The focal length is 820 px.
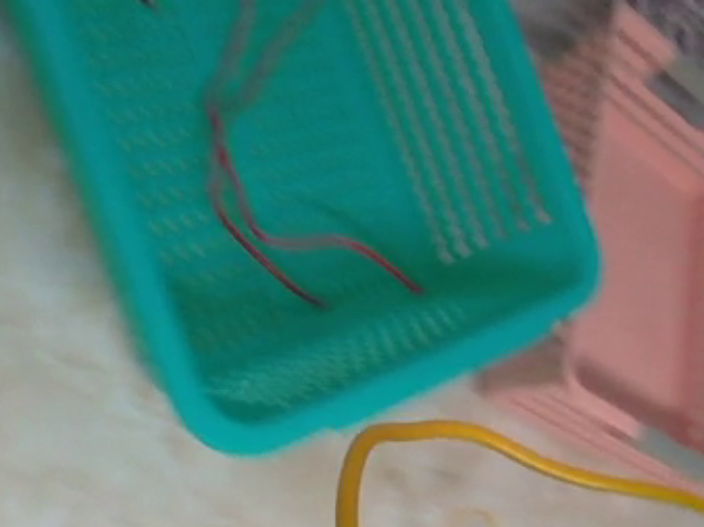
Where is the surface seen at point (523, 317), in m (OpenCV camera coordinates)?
(0.084, 0.027, 0.400)

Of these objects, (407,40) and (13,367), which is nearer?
(13,367)

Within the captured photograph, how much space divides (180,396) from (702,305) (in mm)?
489

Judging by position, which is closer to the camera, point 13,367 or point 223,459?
point 13,367

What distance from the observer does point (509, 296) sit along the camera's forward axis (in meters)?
0.440

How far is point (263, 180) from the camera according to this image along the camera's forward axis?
45.9 centimetres

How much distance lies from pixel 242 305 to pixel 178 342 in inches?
5.37

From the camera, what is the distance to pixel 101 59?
1.390ft

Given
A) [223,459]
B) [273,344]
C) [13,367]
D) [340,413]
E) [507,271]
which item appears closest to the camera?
[340,413]

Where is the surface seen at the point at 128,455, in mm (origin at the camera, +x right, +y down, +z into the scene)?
(-105, 90, 378)

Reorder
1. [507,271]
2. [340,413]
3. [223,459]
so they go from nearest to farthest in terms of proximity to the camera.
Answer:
[340,413], [223,459], [507,271]

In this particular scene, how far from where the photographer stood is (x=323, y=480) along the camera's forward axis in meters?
0.433

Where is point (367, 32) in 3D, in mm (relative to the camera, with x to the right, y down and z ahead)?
(10, -140, 510)

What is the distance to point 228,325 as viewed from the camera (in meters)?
0.422

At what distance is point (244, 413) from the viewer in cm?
31.9

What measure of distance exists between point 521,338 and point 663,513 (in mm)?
276

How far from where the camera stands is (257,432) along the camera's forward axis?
0.302 m

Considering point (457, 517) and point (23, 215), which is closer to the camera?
point (23, 215)

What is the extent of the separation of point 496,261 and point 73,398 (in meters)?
0.242

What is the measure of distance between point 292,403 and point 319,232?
161 millimetres

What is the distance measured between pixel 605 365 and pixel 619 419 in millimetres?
134

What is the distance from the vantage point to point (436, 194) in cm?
49.8

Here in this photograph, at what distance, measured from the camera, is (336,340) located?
438mm
